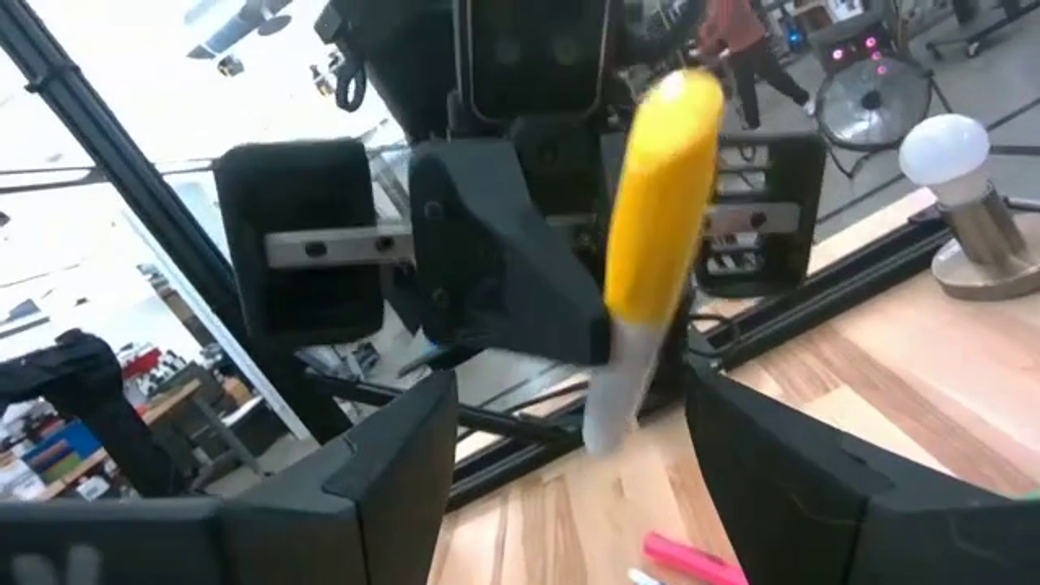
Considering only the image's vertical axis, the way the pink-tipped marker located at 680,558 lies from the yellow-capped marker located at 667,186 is down.
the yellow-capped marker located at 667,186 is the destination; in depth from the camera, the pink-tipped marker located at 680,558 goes closer
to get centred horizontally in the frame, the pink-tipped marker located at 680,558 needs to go left.
